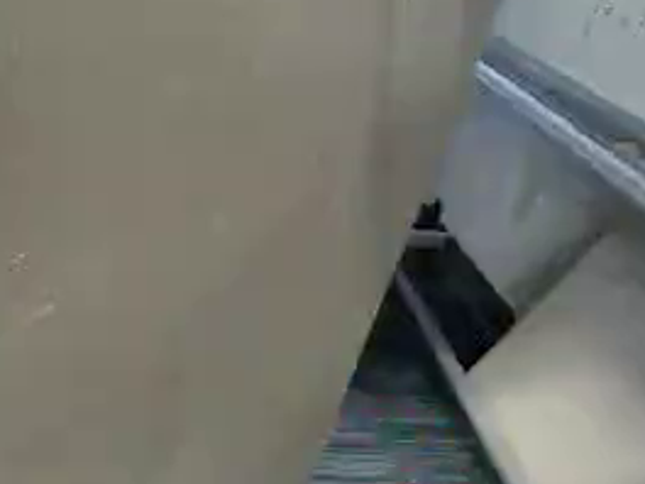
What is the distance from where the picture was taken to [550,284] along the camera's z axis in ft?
5.37

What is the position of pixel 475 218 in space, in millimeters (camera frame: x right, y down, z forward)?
(439, -53, 2005)

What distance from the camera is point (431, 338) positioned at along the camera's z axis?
1566 millimetres

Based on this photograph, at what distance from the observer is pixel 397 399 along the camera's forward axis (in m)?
1.47

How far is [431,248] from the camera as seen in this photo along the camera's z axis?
2079 millimetres

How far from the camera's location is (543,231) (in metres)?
1.70

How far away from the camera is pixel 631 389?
116.3 cm

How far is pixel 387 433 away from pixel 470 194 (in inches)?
36.88

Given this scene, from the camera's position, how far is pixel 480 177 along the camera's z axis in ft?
6.60

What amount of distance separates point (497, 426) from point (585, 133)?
24.43 inches

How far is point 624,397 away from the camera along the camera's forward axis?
117.1 cm

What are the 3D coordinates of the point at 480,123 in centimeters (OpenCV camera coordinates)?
(44.1, -33.2, 204.1)

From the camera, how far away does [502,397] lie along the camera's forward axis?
1423 mm

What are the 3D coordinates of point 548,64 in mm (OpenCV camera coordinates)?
(387, -304, 1293)
